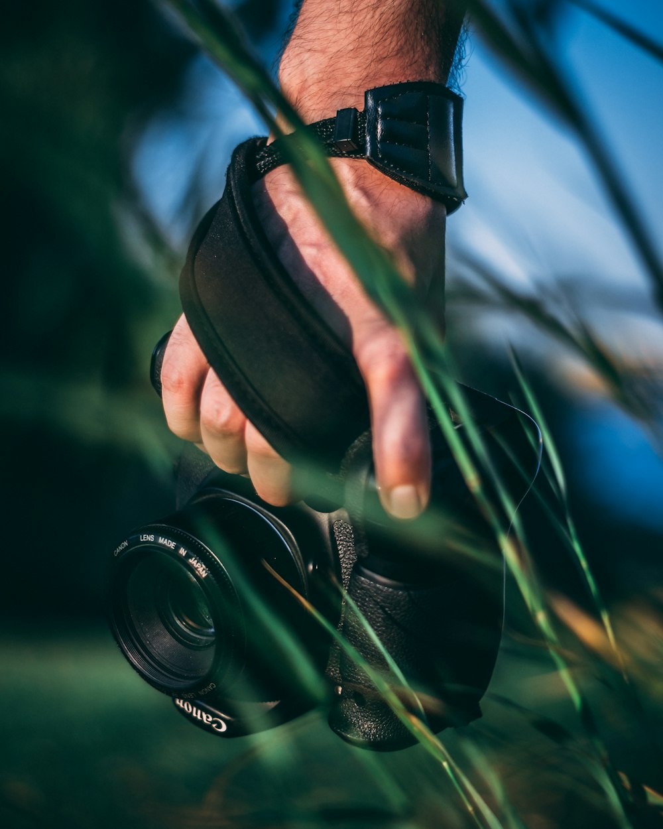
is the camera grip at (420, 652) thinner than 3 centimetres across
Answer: no
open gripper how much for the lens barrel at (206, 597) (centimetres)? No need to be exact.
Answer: 7 centimetres
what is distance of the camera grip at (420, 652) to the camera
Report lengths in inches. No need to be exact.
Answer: 10 inches
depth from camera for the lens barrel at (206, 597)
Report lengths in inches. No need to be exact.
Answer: 11 inches
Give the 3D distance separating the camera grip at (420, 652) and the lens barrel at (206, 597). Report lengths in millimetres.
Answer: 76 millimetres
